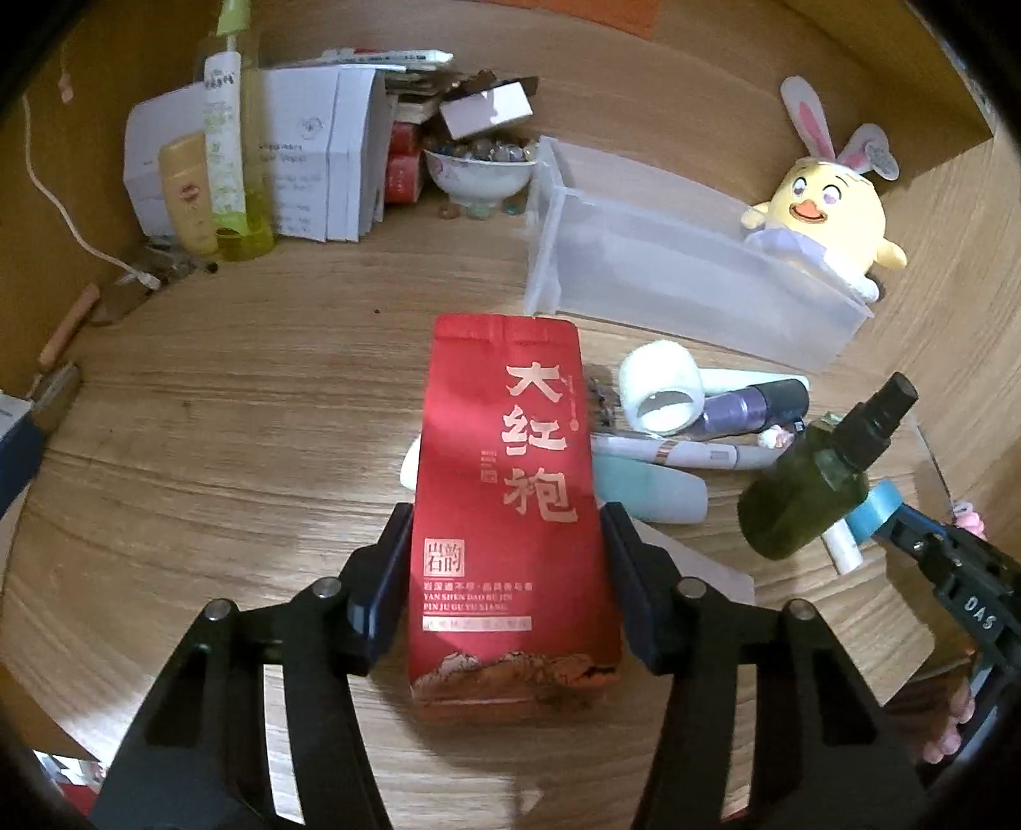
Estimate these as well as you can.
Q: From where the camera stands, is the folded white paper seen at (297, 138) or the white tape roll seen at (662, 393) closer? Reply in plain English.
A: Checking the folded white paper seen at (297, 138) against the white tape roll seen at (662, 393), the one with less depth is the white tape roll.
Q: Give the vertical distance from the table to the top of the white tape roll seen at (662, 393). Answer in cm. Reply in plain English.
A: The top of the white tape roll seen at (662, 393) is 3.7 cm above the table.
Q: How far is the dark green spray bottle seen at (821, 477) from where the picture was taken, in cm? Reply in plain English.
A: The dark green spray bottle seen at (821, 477) has a depth from the camera of 10.8 cm.
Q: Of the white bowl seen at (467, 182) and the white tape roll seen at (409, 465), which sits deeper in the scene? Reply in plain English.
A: Seen from the camera, of the white bowl seen at (467, 182) and the white tape roll seen at (409, 465) the further one is the white bowl.
